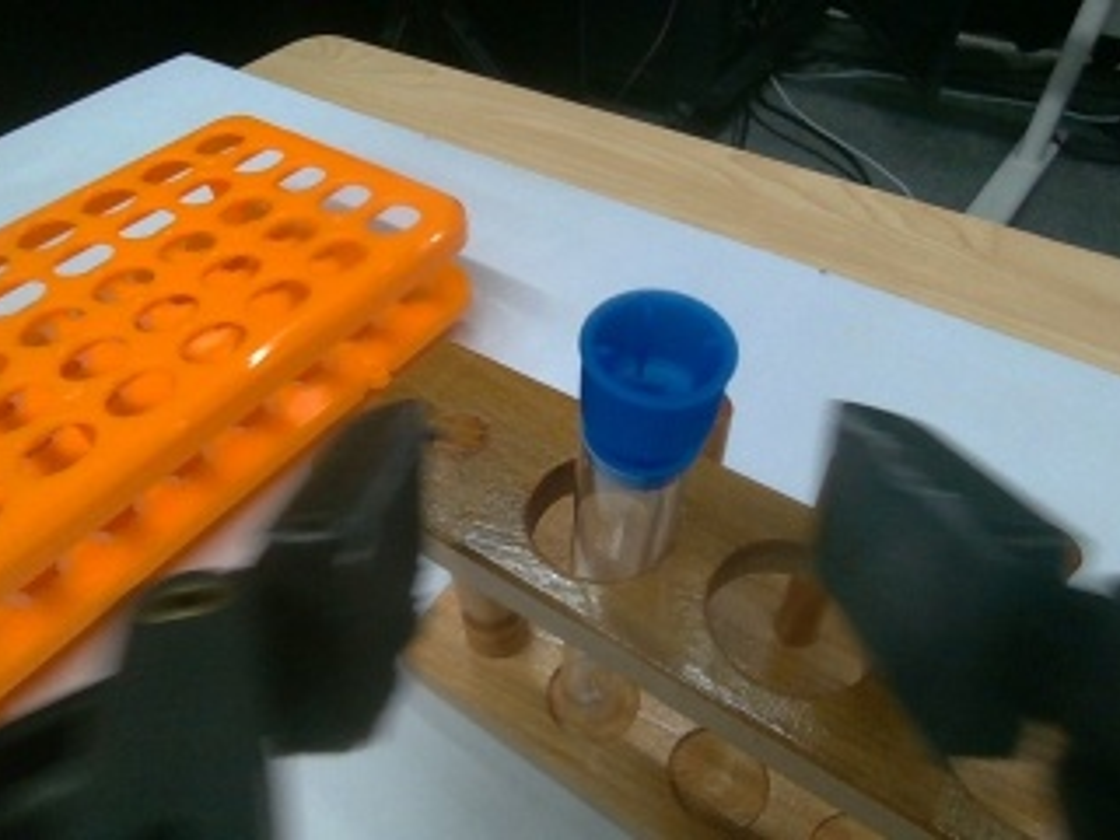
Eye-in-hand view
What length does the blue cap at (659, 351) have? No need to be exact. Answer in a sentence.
The longest side of the blue cap at (659, 351) is approximately 22 mm.
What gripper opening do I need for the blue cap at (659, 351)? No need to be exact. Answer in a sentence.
Width-wise, the blue cap at (659, 351) comes in at 14 mm.
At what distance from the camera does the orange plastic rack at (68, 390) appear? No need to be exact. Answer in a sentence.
Seen from the camera, the orange plastic rack at (68, 390) lies at a depth of 192 mm.
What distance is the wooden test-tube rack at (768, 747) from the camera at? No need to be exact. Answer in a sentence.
The range from the camera to the wooden test-tube rack at (768, 747) is 93 mm.
